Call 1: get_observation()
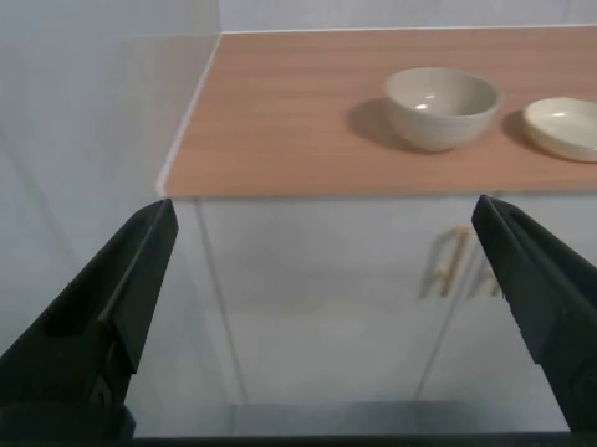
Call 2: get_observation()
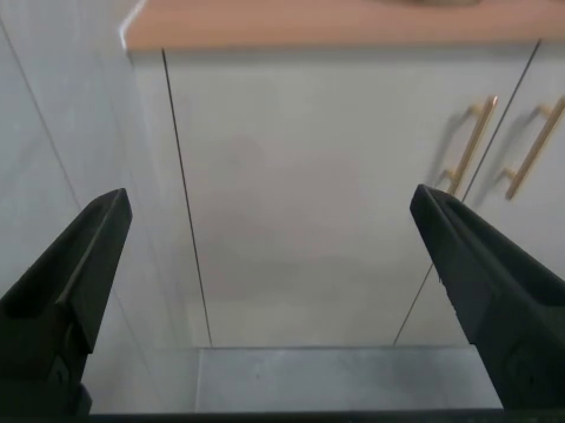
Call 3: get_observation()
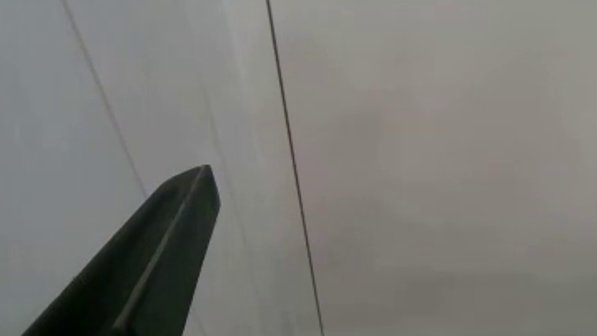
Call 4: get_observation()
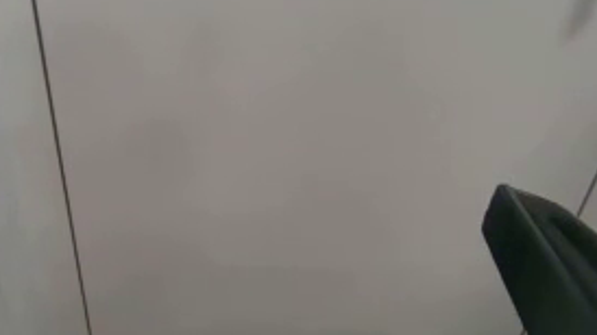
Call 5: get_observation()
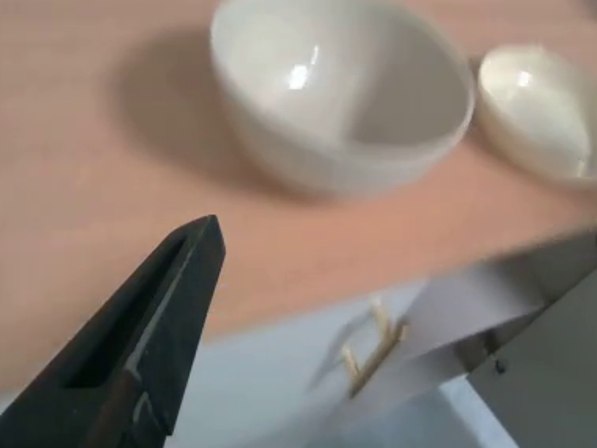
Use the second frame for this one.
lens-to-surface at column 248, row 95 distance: 16 inches
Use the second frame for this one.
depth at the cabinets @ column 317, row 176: 20 inches
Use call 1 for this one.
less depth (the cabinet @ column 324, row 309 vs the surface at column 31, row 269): The surface at column 31, row 269
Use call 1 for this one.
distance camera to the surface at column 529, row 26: 34 inches
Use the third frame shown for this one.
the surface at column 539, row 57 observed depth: 16 inches
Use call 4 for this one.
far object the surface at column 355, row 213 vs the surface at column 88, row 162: The surface at column 355, row 213
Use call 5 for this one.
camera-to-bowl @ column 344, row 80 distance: 13 inches
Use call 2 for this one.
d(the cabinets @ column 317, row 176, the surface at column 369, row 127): 3 inches
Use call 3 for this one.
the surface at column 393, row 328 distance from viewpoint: 28 inches
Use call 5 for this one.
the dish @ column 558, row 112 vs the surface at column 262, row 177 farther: The dish @ column 558, row 112
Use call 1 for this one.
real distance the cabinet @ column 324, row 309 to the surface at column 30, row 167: 20 inches
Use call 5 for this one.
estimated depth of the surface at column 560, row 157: 14 inches
